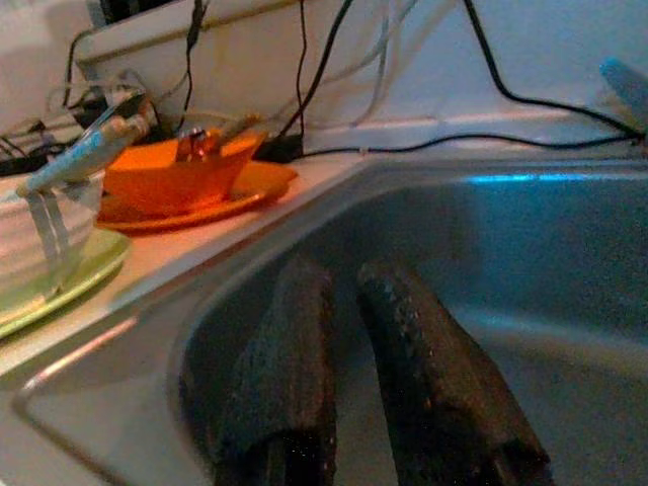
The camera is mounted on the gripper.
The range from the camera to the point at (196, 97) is 64.2 cm.
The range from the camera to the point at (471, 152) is 42.7 cm.
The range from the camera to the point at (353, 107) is 51.5 cm.
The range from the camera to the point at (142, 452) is 13.1 cm.
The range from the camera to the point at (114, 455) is 13.1 cm.
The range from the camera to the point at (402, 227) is 38.1 cm.
